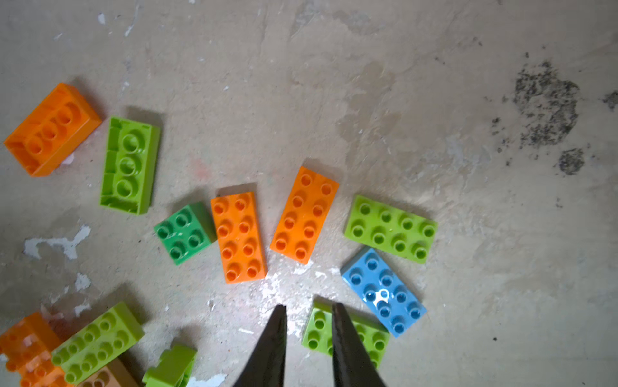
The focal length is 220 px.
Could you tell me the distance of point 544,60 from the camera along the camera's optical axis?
0.159 m

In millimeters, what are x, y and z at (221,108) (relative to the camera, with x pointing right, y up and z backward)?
(-67, 60, -169)

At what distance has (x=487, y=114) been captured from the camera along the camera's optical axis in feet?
0.534

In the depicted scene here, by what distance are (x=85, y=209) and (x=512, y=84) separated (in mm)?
347

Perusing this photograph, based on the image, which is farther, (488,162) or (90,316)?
(90,316)

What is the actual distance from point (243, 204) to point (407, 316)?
0.150 meters

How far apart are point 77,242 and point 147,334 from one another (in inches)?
3.67

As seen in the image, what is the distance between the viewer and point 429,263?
174mm

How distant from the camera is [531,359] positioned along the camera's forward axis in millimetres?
178

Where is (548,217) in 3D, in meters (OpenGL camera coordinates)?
(0.187, -0.018, -0.168)

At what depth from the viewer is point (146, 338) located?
0.187 meters

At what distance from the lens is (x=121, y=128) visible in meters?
0.165

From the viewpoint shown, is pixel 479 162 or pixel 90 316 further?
pixel 90 316

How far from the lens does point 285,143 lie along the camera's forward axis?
0.556 ft

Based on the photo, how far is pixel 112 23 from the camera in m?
0.166

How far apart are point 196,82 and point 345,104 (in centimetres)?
11.6
